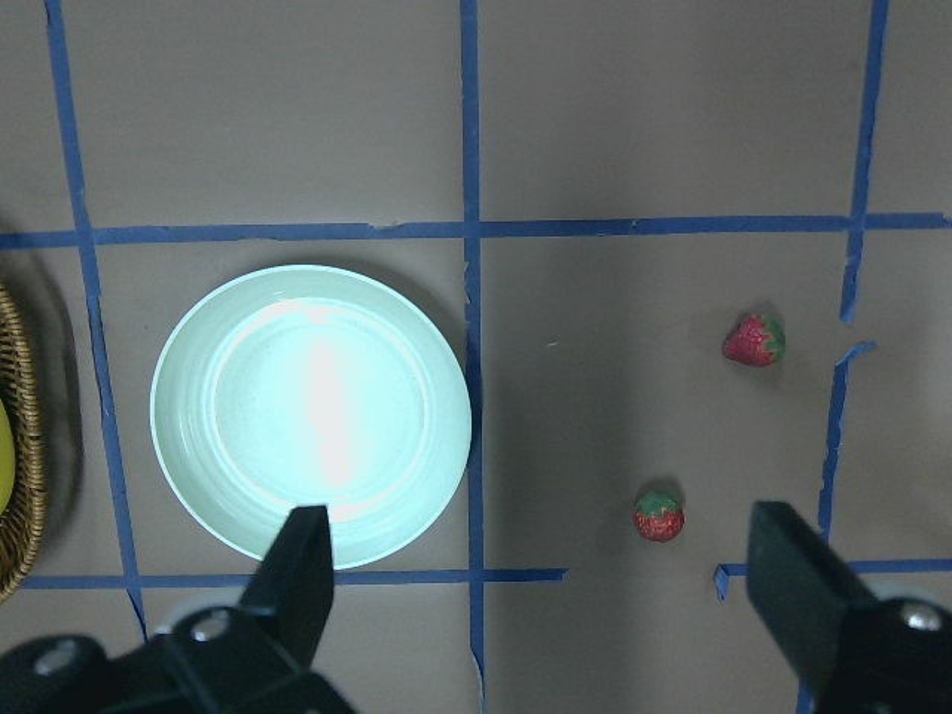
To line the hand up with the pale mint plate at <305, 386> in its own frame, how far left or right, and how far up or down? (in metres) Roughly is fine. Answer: left: 0.13 metres, down: 0.04 metres
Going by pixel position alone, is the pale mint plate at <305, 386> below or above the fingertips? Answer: above
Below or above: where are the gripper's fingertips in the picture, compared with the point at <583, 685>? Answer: above
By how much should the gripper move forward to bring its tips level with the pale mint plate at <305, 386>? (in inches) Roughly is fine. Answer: 11 inches
